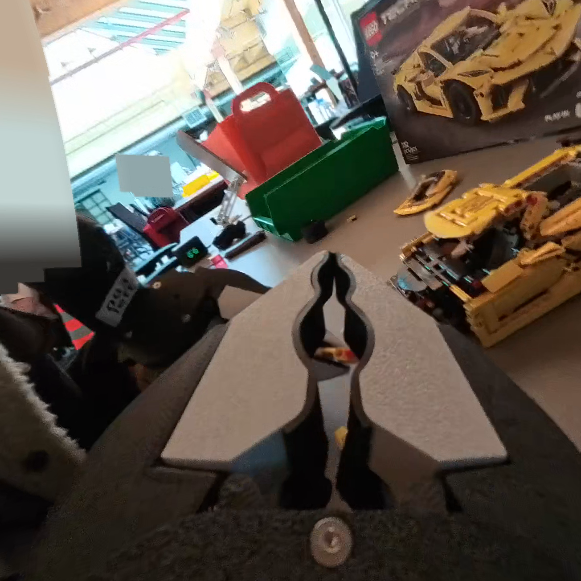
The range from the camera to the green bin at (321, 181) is 66.1 cm.
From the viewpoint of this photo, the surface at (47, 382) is 30.9 cm away.
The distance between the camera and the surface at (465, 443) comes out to 6.2 cm.
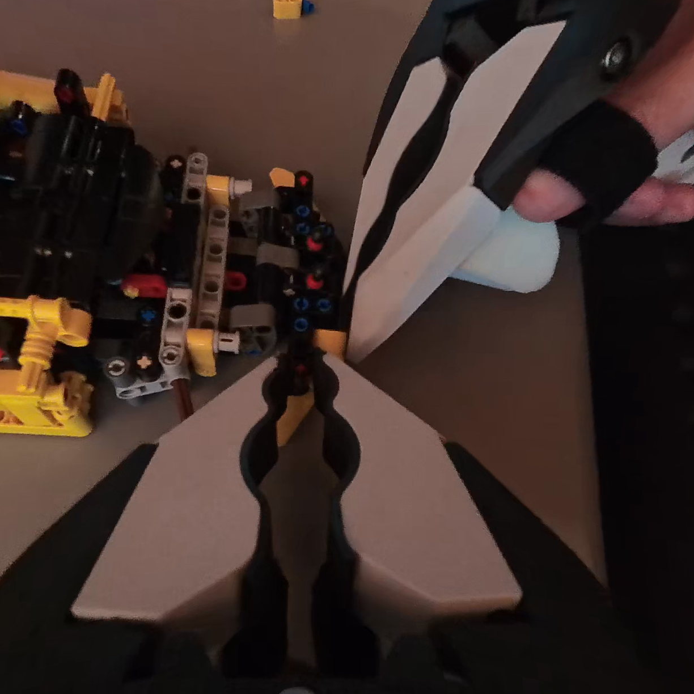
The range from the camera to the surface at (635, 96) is 13.9 cm.
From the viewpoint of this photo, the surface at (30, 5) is 24.2 cm away.
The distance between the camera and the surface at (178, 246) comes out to 15.0 cm.
